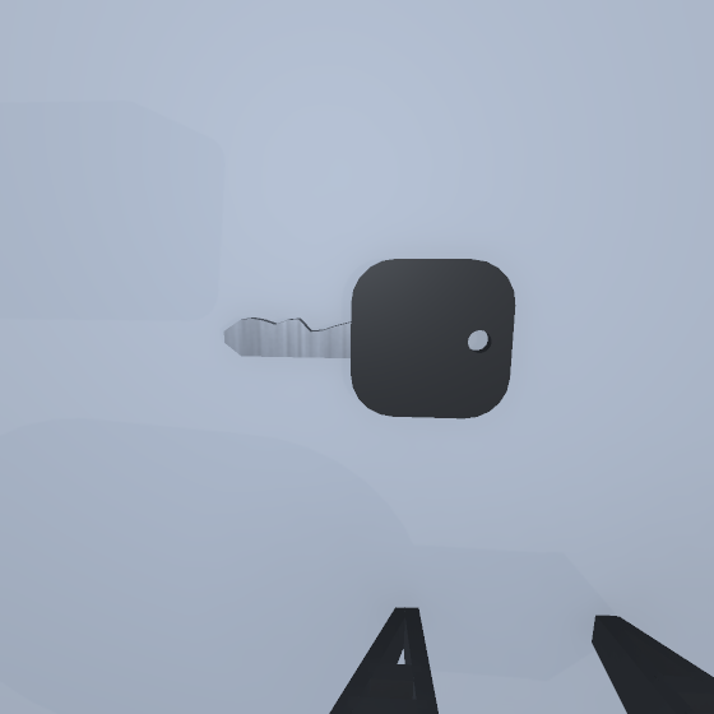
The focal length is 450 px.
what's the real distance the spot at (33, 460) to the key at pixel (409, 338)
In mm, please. Approx. 80 millimetres
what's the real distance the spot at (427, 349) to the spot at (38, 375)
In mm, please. Approx. 75 millimetres
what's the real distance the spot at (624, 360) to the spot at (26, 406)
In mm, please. Approx. 114 millimetres
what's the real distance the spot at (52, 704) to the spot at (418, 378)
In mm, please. Approx. 113 millimetres
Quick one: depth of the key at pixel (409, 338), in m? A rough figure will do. Approx. 0.08 metres
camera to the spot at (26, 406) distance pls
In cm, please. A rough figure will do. Approx. 9 centimetres
